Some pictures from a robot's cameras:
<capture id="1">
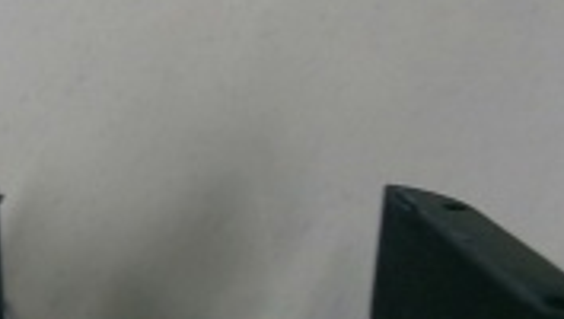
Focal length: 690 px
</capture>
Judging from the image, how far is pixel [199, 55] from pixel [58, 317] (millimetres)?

about 56 millimetres

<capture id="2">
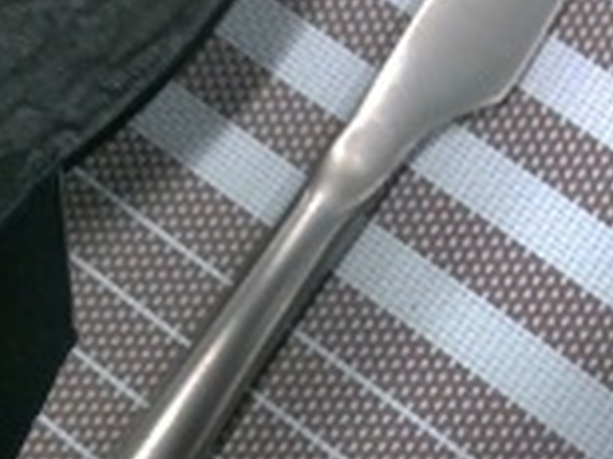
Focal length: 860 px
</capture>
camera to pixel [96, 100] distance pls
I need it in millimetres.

about 140 millimetres

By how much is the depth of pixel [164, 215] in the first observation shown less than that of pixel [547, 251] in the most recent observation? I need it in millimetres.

29 millimetres

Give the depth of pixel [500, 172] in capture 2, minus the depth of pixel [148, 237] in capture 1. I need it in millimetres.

31 millimetres

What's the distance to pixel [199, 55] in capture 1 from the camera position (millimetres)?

about 133 millimetres

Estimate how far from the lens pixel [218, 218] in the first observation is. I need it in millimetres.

about 131 millimetres

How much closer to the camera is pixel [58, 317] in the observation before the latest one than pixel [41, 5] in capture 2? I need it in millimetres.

30 millimetres

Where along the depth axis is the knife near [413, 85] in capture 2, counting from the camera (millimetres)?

about 155 millimetres

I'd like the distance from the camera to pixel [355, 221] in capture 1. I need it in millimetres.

about 141 millimetres

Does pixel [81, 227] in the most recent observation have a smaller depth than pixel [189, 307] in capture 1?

nope

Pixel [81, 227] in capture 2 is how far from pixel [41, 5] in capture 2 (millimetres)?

about 42 millimetres

